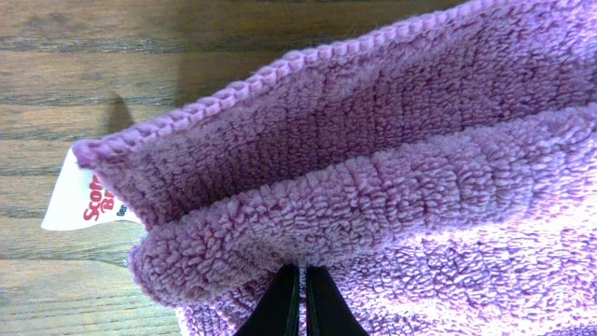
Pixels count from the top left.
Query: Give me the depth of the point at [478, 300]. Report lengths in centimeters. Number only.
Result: 9.2
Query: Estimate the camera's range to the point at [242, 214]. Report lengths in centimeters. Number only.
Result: 7.2
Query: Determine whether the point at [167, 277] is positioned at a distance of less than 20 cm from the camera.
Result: yes
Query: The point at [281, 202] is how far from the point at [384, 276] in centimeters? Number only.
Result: 4.1
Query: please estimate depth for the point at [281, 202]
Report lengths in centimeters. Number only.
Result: 7.2
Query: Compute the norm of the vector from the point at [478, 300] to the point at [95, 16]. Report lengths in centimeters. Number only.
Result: 12.7
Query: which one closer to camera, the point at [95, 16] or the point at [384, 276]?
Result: point at [95, 16]
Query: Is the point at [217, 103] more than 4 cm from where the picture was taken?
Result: yes
